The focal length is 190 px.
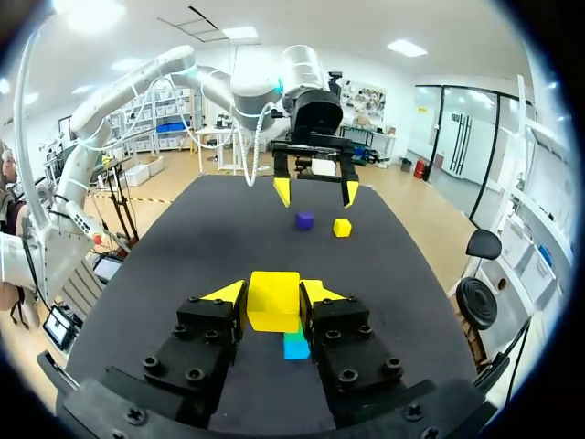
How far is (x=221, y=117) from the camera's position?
7.488 ft

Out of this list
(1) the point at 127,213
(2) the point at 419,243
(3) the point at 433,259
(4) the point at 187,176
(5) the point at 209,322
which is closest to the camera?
(5) the point at 209,322

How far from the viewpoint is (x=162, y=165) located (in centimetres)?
285.2

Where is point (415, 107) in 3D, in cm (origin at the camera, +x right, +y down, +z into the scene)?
(333.2, -262.3, 337.1)

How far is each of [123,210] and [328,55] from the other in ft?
15.185

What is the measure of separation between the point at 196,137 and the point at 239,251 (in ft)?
13.499

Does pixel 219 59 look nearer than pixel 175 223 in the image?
No

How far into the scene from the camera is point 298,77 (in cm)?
28.1

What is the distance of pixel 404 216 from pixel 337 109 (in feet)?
7.527

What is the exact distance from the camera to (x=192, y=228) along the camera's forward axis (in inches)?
16.52

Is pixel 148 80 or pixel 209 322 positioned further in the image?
pixel 148 80

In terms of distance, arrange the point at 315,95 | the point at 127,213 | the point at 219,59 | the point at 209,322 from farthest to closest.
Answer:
1. the point at 219,59
2. the point at 127,213
3. the point at 315,95
4. the point at 209,322

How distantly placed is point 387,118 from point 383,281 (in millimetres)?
4689

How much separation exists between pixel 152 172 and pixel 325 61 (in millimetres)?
4058

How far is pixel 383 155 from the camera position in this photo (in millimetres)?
3901

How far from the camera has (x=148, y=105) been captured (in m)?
3.304

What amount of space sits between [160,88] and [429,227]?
5659 mm

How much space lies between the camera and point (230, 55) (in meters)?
3.057

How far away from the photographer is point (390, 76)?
3.087m

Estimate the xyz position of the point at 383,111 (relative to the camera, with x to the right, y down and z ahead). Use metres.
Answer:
(2.389, -2.380, 3.574)

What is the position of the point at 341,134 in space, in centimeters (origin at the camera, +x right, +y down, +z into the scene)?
(125.9, -162.8, 363.9)

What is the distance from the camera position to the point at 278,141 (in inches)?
11.13
